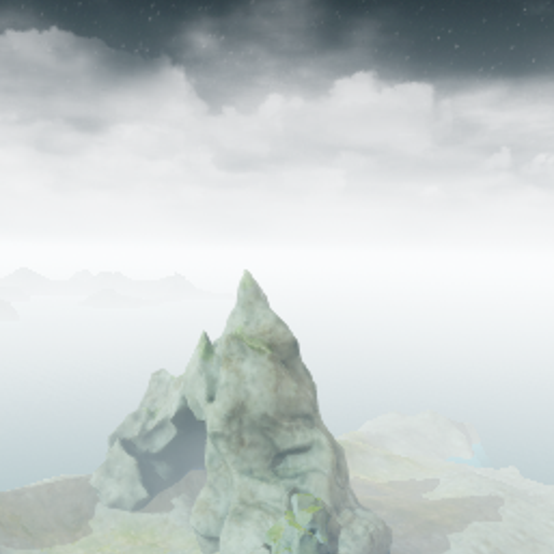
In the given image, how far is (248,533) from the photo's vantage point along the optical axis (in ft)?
226

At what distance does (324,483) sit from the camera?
73.4 metres

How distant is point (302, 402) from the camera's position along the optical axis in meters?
77.3

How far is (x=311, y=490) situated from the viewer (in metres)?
72.8

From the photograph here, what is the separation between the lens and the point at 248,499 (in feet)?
233

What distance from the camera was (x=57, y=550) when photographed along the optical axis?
3050 inches

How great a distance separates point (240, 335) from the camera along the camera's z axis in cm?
7591

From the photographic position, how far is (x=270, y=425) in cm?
7516

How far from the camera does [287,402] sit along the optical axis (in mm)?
76078
